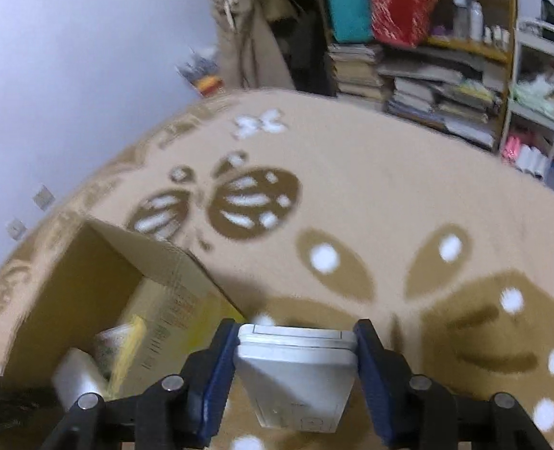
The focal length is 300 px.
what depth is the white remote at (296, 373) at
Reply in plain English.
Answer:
That's 9.6 cm.
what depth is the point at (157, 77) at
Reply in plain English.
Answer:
That's 115.6 cm.
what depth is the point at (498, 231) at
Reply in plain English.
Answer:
That's 23.6 cm.
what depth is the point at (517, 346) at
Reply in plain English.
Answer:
That's 16.2 cm.
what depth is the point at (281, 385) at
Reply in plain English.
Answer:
That's 10.1 cm.
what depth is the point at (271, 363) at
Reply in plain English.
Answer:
That's 9.4 cm.
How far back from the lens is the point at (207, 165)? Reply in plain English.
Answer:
Roughly 41.1 cm from the viewpoint.
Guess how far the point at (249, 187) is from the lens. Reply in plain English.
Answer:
The depth is 35.5 cm.
